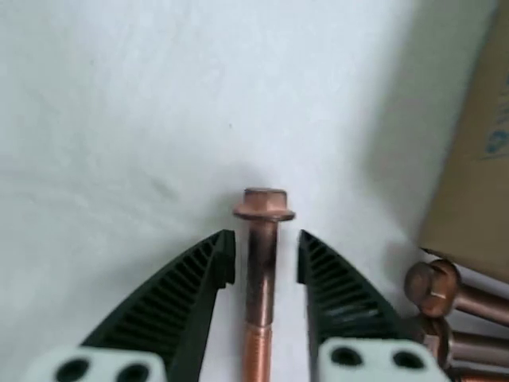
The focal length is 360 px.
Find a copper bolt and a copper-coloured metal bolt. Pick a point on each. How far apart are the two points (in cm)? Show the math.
Copper bolt: at (264, 206), depth: about 11.1 cm
Copper-coloured metal bolt: at (433, 286), depth: about 12.1 cm
Difference in the image plane: about 6.3 cm
Depth difference = 12.1 - 11.1 = 1.0 cm
Total distance = sqrt(difference in the image plane^2 + depth difference^2) = sqrt(6.3^2 + 1.0^2) = 6.4 cm
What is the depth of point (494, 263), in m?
0.097
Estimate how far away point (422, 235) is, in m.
0.133
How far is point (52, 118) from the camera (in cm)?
12.8
